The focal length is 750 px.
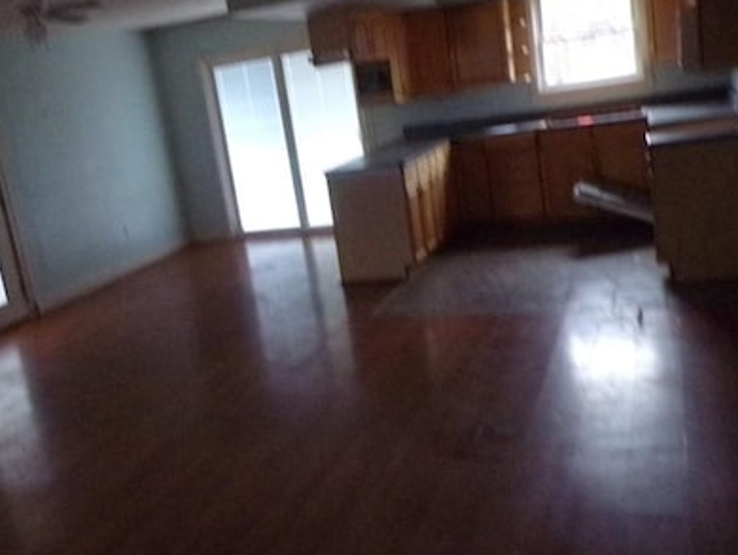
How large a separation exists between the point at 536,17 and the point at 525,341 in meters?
3.84

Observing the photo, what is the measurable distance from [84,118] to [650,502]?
20.6 feet

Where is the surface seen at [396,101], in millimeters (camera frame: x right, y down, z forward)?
(237, -1570, 6649)

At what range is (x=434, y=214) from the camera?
247 inches

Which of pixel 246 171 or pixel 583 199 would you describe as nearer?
pixel 583 199

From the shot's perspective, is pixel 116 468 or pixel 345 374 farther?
pixel 345 374

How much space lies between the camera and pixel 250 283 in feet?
21.1

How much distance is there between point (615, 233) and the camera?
6.11m

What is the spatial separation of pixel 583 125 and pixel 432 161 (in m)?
1.28

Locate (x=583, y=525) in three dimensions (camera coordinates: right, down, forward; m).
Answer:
(0.70, 0.81, 2.54)

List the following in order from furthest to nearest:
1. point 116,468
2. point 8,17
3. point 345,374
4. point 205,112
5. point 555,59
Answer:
point 205,112
point 555,59
point 8,17
point 345,374
point 116,468

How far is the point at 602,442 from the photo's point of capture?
3.03m

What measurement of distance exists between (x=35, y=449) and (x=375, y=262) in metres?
2.93

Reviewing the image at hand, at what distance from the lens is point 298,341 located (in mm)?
4731

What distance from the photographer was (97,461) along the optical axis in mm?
3438

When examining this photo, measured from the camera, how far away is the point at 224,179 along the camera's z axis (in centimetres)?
837

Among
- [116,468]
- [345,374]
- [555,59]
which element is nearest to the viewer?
[116,468]

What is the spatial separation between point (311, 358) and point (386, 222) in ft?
5.42

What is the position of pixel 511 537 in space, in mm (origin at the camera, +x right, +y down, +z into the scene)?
(464, 851, 2526)

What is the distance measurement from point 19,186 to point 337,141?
3173mm

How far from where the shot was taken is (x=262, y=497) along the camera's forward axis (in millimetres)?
2963

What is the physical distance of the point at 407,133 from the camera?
7.34m

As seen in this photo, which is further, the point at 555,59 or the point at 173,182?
the point at 173,182
